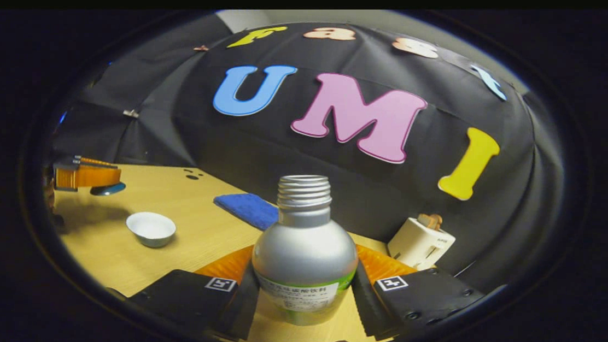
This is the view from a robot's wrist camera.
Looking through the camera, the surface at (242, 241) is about 0.32 metres away.
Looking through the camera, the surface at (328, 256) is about 0.08 metres away.
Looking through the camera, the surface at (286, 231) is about 0.09 metres away.
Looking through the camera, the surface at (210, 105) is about 0.57 metres away.
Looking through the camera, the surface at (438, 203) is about 0.45 metres away.
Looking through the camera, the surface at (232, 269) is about 0.08 metres away.
